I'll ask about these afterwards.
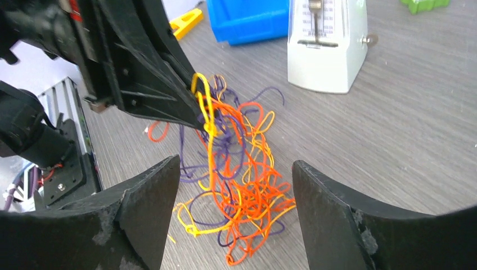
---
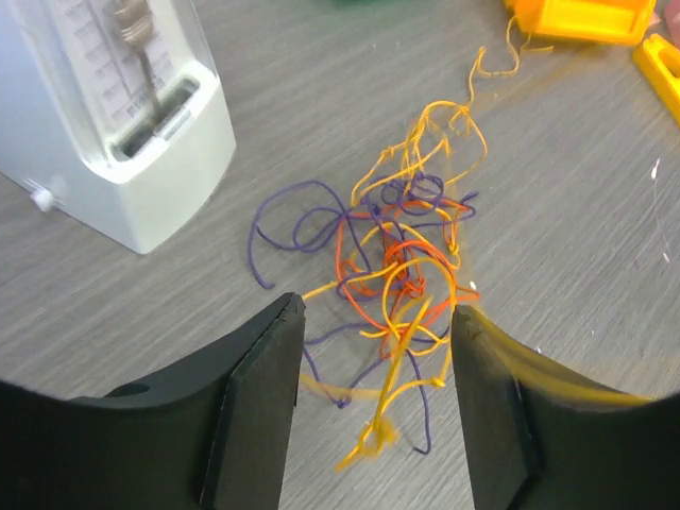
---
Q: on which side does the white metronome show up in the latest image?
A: left
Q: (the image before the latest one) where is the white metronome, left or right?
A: right
